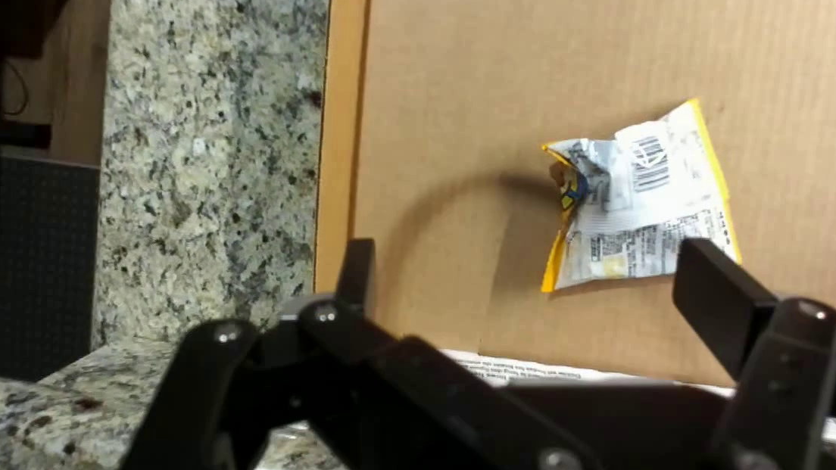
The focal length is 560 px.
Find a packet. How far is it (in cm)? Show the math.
Location: (639, 180)
Endpoints: (562, 206), (724, 179)
Apparent size = sqrt((724 - 562)**2 + (206 - 179)**2) = 164 px
Real size ~ 8.4 cm
Depth = focal length * real size / apparent size = 560 * 8.4 / 164 = 28.7 cm
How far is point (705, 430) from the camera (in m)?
0.086
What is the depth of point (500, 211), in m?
0.311
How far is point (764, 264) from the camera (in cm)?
29.9
